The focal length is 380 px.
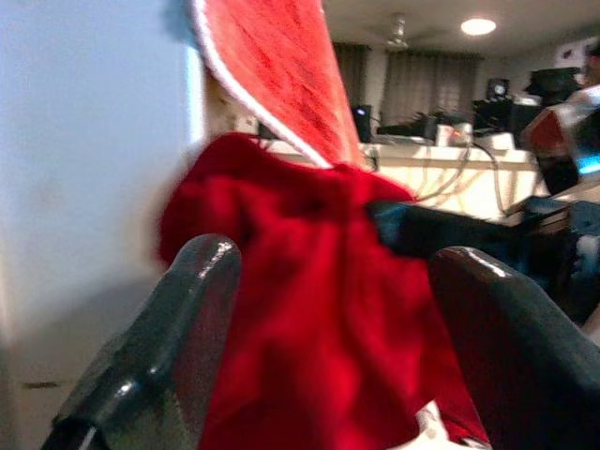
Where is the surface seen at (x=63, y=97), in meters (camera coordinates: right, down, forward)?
(-0.149, -0.079, 0.235)

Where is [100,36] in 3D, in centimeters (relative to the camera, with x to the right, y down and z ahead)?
(-12.5, -11.6, 23.3)

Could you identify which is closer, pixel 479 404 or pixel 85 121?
pixel 479 404

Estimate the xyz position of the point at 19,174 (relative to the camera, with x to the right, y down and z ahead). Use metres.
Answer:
(-0.179, -0.031, 0.239)

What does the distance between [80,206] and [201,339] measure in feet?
0.755

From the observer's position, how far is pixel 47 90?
0.761 feet

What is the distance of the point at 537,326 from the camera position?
6.4 cm

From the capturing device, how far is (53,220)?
0.829ft

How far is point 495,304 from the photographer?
7.3 centimetres

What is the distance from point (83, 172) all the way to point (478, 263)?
25.0 centimetres

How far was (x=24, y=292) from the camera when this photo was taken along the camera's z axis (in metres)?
0.261

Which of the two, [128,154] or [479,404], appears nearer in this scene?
[479,404]

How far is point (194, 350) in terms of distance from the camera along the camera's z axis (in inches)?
2.58

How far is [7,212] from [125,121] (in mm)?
95

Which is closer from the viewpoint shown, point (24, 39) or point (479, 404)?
point (479, 404)

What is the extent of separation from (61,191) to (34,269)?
0.191 ft

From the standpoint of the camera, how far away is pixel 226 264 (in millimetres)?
86

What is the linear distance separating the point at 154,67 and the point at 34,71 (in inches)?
2.68

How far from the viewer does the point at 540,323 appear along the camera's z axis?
0.211ft

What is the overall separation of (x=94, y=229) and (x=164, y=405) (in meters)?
0.239

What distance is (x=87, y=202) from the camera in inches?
10.04
